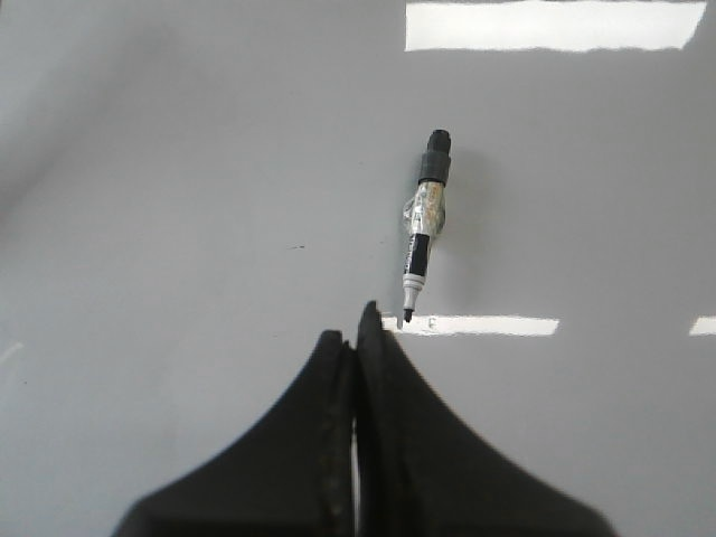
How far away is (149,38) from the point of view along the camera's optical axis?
42.0cm

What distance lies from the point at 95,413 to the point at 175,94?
22.8 cm

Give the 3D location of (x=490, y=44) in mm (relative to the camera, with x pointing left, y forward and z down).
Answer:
(-103, 432, -156)

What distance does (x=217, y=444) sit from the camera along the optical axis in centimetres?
35.5

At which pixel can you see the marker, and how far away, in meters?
(423, 222), 0.367 meters

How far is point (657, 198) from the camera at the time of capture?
0.40 m

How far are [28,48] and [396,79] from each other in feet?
0.91

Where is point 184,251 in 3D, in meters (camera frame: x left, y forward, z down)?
(0.121, 0.381, 0.005)

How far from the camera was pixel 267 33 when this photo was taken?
42.5 centimetres

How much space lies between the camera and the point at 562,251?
392mm

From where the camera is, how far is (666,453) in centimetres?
36.4

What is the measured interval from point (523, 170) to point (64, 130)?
1.097ft

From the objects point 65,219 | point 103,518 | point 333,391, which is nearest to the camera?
point 333,391

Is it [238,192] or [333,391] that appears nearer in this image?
[333,391]

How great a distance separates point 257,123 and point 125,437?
231mm

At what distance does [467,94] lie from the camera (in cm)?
41.9

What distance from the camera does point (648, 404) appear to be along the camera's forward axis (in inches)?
14.59

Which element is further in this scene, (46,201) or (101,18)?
(101,18)
